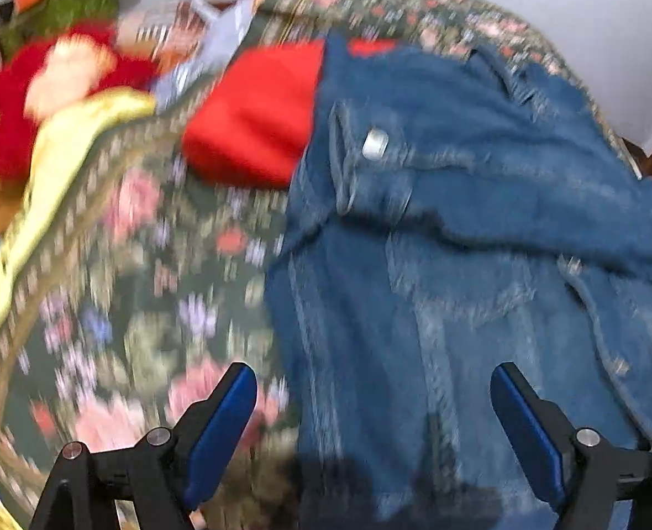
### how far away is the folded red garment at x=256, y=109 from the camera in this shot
about 24.7 cm

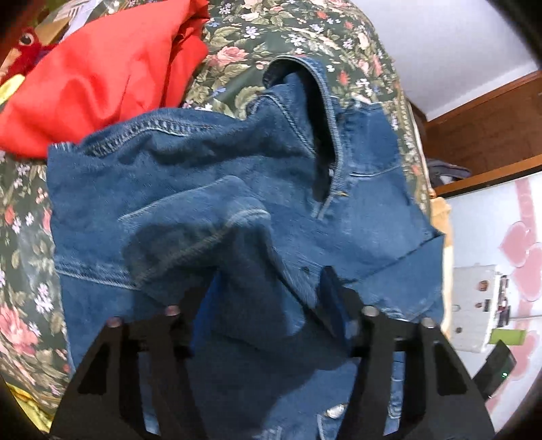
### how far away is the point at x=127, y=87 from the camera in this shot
about 11.8 cm

